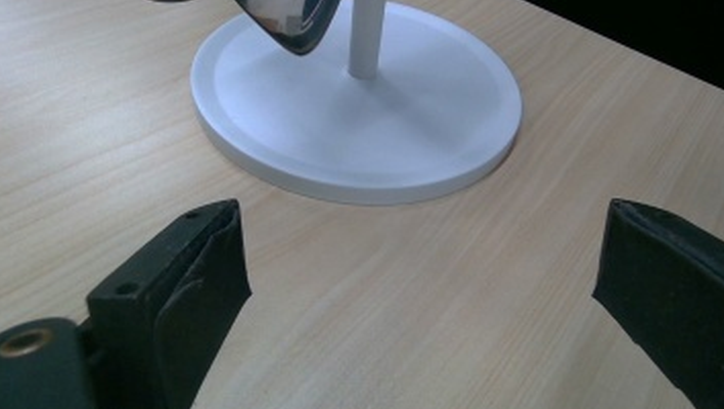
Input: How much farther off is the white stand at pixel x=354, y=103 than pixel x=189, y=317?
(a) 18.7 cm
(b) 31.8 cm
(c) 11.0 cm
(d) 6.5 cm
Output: a
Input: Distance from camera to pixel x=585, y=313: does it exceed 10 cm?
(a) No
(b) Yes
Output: b
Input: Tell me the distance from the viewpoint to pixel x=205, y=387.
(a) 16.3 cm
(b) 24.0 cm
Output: a
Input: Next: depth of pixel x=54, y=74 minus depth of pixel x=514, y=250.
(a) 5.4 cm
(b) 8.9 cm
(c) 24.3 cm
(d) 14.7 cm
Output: a
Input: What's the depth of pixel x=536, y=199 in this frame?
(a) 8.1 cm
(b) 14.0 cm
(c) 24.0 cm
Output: c
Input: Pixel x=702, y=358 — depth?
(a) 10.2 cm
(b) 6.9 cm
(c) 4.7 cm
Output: b
